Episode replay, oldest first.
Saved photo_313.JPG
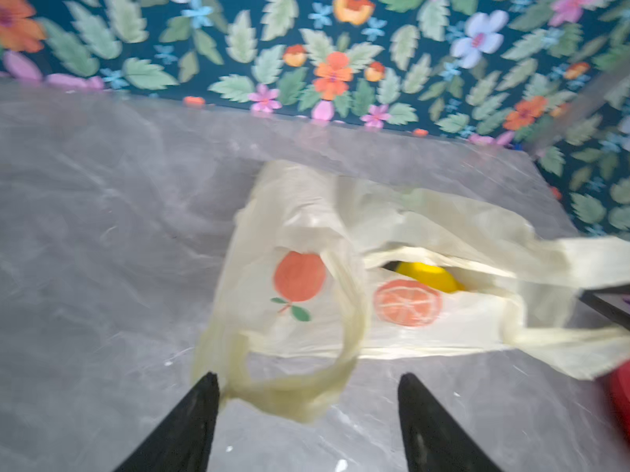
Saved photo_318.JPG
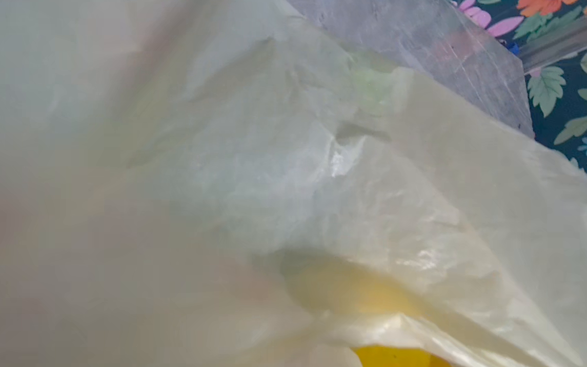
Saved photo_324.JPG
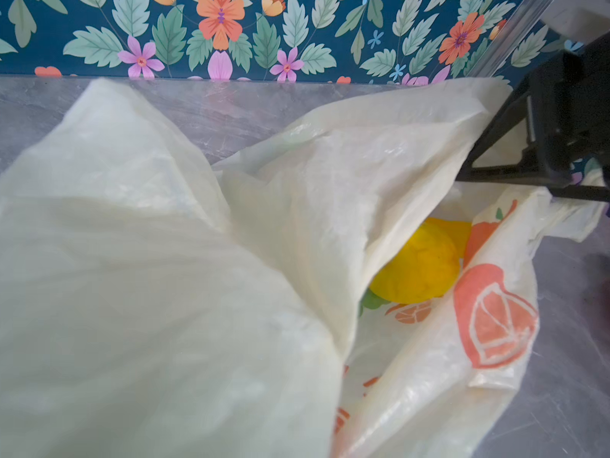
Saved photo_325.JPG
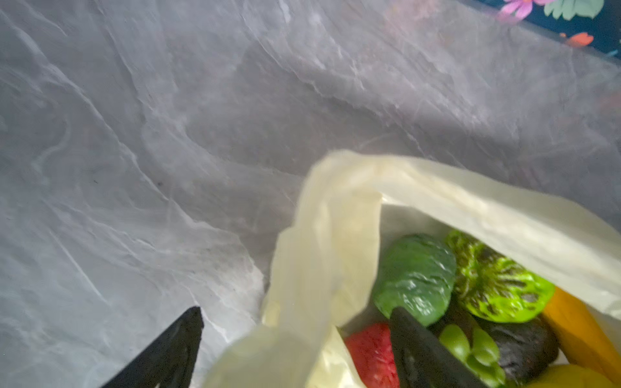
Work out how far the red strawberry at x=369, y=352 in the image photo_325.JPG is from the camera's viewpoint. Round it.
around 0.15 metres
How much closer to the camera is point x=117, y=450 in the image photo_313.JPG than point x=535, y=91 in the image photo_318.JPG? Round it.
0.43 metres
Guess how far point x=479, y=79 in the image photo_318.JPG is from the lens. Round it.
around 0.51 metres
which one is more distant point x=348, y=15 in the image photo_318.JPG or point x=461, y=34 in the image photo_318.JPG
point x=461, y=34 in the image photo_318.JPG
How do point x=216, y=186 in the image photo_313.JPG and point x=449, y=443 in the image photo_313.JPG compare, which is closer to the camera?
point x=449, y=443 in the image photo_313.JPG
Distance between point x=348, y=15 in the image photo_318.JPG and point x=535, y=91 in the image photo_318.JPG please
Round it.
around 0.48 metres
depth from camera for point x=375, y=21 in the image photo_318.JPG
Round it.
around 0.37 metres
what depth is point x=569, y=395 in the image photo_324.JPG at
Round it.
around 0.28 metres
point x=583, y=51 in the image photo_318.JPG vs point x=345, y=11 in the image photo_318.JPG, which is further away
point x=583, y=51 in the image photo_318.JPG
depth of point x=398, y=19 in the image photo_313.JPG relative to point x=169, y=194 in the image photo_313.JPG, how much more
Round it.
around 0.07 metres
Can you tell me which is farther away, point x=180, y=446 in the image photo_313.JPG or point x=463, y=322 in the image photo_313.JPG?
point x=463, y=322 in the image photo_313.JPG
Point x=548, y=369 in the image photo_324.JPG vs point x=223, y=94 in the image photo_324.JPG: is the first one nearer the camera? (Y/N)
Y
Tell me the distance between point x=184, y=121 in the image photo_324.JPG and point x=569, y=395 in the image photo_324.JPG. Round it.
around 0.51 metres
